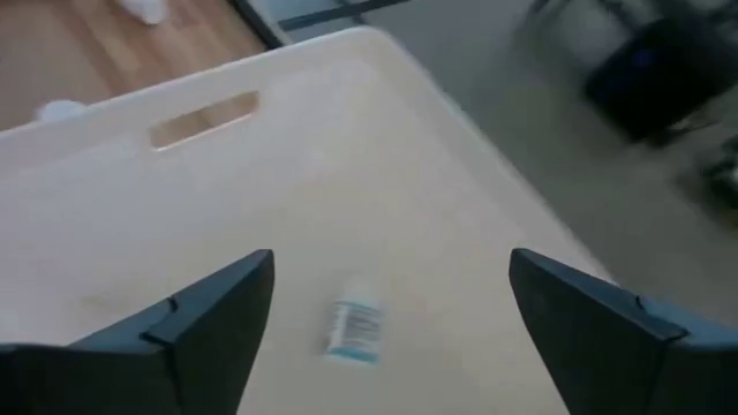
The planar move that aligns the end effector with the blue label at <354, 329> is 2.5 cm left and 18.1 cm down.
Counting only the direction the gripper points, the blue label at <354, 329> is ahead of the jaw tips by 20.4 cm.
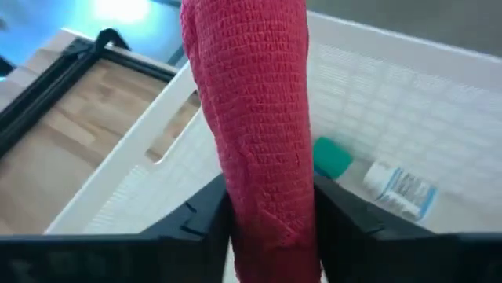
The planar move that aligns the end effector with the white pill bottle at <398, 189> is 16.4 cm right and 10.1 cm down.
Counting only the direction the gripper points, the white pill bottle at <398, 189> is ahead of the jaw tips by 16.7 cm.
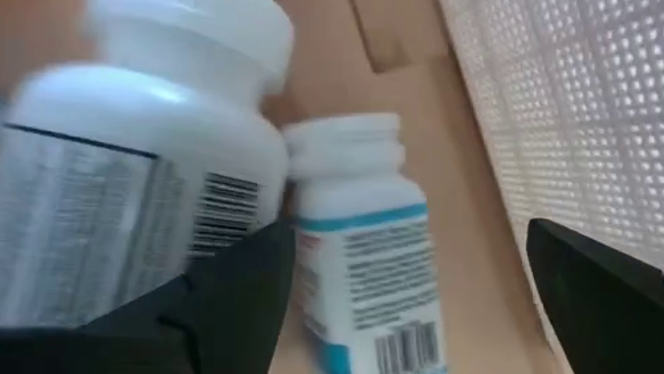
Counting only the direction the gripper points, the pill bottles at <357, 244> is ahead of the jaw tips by 0.7 cm.
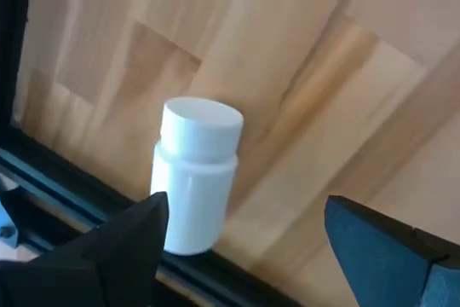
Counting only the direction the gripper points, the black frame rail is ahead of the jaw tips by 5.5 cm.
